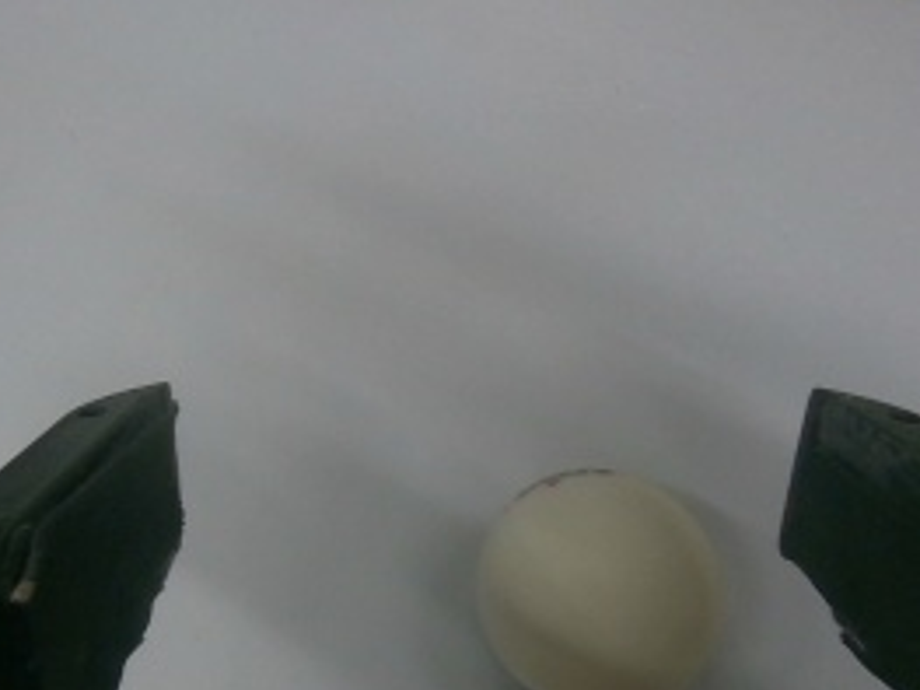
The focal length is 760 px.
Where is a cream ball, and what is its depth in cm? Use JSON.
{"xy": [603, 593], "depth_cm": 11.4}
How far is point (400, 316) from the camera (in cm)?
17.5
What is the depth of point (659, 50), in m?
0.199
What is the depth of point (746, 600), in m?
0.145
